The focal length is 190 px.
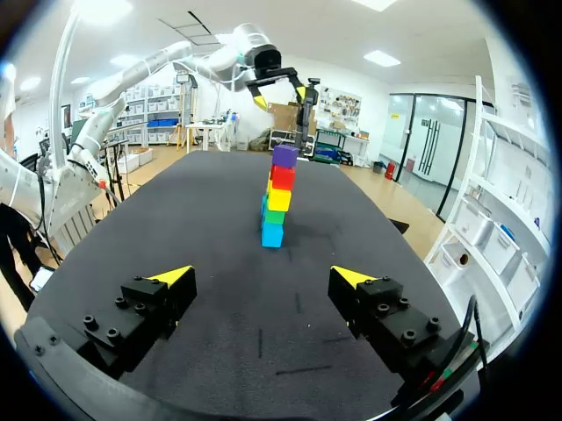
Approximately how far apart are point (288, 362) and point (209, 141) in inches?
166.62

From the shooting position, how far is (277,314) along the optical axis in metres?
0.188

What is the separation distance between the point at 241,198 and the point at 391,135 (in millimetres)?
5277

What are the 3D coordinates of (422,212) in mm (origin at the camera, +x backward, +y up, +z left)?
(-2446, -153, -2725)

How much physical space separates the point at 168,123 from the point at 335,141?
4.151m

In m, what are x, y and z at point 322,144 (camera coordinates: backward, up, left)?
(-4.048, 1.396, -1.255)

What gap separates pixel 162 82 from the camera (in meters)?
3.315

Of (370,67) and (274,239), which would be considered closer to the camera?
(274,239)

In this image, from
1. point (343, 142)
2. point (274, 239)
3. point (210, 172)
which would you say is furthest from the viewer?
point (343, 142)

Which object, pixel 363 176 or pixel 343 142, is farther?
pixel 343 142

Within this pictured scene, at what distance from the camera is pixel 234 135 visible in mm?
4009

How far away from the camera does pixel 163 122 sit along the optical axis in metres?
3.699

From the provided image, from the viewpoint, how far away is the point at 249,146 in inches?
163.01

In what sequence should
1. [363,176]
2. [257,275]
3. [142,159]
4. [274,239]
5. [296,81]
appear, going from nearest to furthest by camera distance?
[257,275]
[274,239]
[296,81]
[142,159]
[363,176]

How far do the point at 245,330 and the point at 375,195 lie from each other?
3.164m

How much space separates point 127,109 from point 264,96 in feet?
10.016

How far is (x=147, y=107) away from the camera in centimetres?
355.3

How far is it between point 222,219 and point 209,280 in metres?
0.145

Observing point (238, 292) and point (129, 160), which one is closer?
point (238, 292)

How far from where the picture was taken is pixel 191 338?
0.142 meters

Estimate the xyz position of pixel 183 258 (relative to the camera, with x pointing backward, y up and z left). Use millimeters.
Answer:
(-244, -80, 126)

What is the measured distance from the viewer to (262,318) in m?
0.181

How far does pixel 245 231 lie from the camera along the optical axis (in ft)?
1.061
